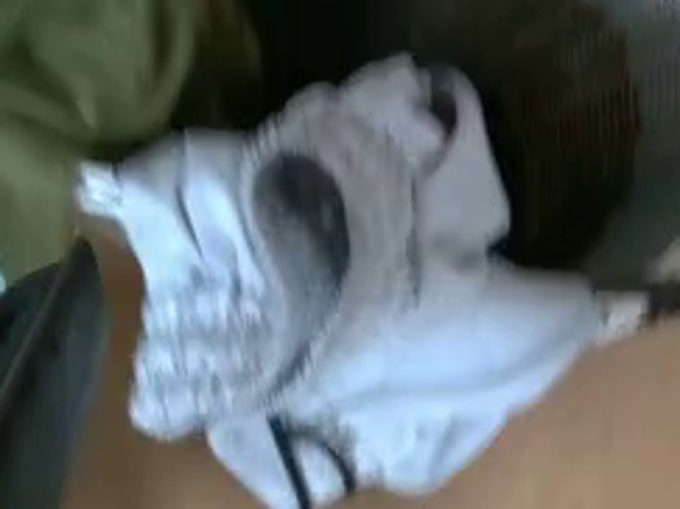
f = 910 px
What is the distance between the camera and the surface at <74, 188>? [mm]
Approximately 304 millimetres
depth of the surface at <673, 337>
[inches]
Approximately 31.8 inches
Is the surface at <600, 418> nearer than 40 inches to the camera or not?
Yes
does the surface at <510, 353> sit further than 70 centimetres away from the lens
No
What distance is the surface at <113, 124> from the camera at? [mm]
Approximately 320 millimetres
